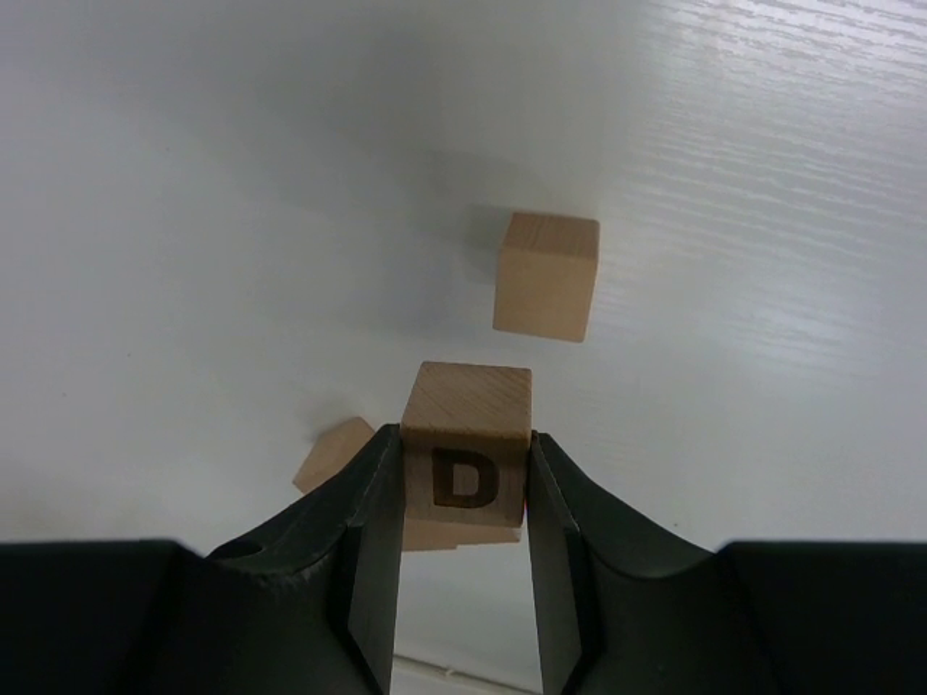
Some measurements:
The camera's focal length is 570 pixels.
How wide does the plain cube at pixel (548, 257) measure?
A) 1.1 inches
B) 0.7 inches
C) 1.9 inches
A
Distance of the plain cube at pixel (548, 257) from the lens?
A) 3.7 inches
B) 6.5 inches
B
